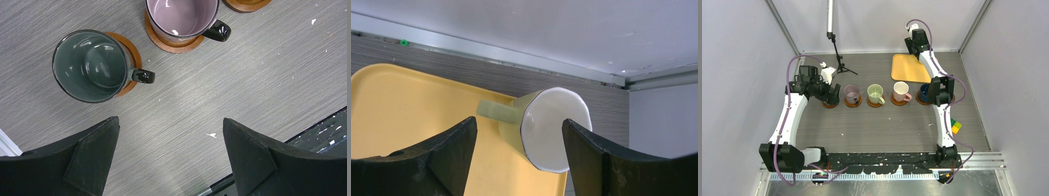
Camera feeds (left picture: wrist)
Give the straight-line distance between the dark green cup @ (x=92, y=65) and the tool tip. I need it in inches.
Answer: Around 8.1 in to the dark green cup @ (x=92, y=65).
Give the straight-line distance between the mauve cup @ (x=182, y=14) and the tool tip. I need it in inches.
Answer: Around 8.3 in to the mauve cup @ (x=182, y=14).
